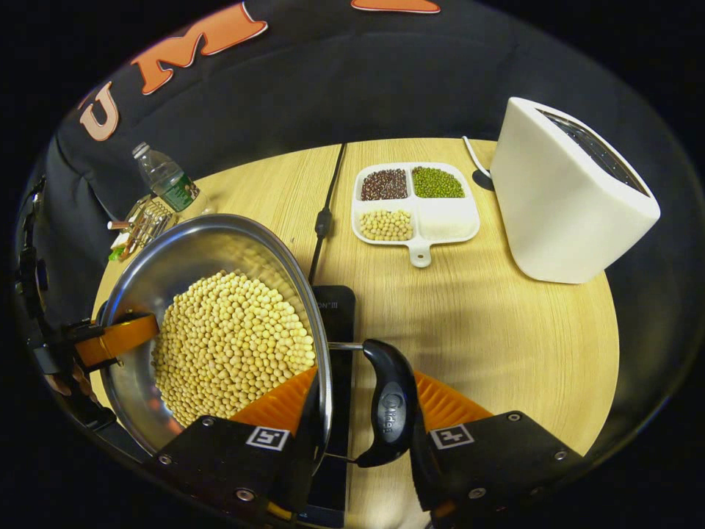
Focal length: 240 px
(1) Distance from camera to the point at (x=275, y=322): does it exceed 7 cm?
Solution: Yes
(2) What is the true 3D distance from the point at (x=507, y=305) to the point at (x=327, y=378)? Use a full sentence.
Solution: The vector from the point at (x=507, y=305) to the point at (x=327, y=378) has a length of 22.3 cm.
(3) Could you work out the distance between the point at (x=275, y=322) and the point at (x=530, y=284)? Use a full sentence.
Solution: The vector from the point at (x=275, y=322) to the point at (x=530, y=284) has a length of 27.9 cm.
